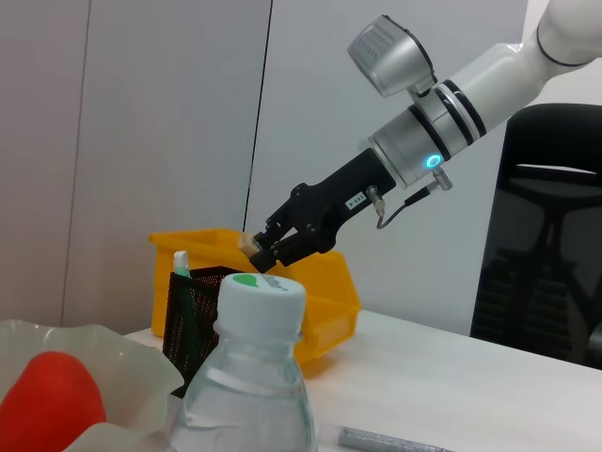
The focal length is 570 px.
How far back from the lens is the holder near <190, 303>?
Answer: 49.8 cm.
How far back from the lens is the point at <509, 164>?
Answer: 177.6 cm.
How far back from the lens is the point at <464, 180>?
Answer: 87.2 cm.
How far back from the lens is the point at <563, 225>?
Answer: 167.7 cm.
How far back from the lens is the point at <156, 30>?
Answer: 70.2 cm.
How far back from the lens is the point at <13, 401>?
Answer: 36.3 cm.
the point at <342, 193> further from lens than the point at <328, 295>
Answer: No.
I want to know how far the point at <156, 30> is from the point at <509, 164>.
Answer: 135.8 cm.
